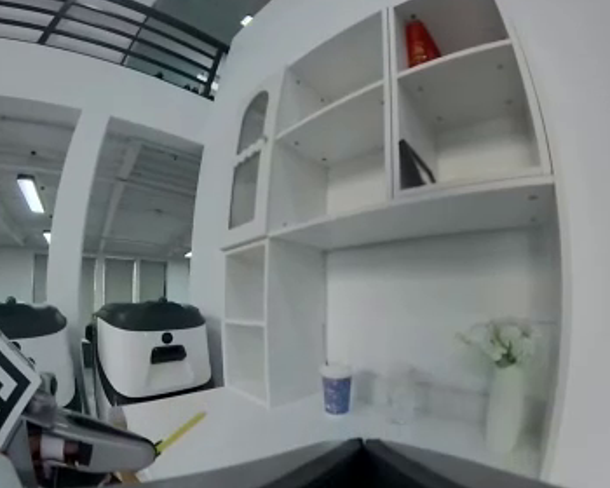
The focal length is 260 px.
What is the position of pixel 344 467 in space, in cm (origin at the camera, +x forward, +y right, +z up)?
(7.5, 1.1, -8.4)

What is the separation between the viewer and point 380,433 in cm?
47.2

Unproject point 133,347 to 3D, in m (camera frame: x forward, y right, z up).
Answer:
(1.025, -0.764, -0.399)

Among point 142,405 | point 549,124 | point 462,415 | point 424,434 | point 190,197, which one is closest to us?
point 549,124

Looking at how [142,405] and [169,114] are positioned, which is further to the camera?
[169,114]

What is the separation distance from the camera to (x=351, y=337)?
808 mm

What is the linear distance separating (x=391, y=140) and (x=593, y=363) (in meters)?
0.66

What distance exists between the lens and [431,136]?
672mm

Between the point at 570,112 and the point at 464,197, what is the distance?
0.46 metres

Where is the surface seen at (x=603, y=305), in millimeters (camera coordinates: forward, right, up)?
(322, 622, -89)

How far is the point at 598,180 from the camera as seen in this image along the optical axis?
38.0cm

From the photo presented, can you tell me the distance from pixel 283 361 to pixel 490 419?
0.59 m

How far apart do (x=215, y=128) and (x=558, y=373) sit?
2.44 metres

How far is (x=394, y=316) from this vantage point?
705 millimetres

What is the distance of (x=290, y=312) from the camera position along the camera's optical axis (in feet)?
2.62

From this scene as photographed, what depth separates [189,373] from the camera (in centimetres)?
116.3

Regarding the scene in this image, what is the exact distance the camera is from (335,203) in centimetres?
96.1

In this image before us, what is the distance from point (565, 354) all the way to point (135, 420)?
0.97 metres

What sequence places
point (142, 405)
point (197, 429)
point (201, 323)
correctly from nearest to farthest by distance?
point (197, 429) < point (142, 405) < point (201, 323)

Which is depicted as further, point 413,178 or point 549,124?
point 413,178

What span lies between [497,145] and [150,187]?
3693 millimetres

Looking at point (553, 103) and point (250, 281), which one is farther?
point (250, 281)

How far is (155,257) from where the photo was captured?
6.34 meters
